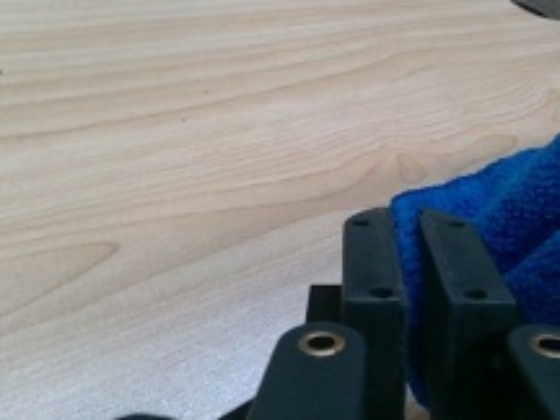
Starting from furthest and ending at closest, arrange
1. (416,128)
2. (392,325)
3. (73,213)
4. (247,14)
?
(247,14) > (416,128) > (73,213) > (392,325)

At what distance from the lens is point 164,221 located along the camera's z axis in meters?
0.174

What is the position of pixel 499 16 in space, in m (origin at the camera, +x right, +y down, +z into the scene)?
(0.120, -0.106, 0.297)

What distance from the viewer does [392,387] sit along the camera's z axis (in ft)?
0.247

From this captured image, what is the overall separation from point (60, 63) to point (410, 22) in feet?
0.529

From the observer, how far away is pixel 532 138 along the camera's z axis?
0.760 ft

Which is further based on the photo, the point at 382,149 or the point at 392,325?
the point at 382,149

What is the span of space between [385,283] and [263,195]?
111 millimetres

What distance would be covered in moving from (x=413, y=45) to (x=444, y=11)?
0.045m

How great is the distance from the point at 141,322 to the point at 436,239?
3.50 inches

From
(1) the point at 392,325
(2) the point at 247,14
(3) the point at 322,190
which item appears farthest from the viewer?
(2) the point at 247,14

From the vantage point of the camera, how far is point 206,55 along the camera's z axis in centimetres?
22.9

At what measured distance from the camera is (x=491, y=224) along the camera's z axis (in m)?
0.121

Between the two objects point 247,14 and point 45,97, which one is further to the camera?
point 247,14

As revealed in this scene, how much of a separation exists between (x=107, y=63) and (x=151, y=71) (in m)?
0.016

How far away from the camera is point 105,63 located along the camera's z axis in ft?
0.708

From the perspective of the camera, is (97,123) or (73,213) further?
(97,123)

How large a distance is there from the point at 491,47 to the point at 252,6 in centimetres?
11.9

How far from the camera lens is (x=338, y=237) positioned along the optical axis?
180 millimetres

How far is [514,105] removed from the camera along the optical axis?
0.246m

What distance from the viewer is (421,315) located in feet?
0.296

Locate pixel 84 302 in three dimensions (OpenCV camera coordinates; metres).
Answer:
(-0.050, 0.024, 0.153)

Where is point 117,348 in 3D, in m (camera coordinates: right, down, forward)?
(-0.040, 0.035, 0.146)
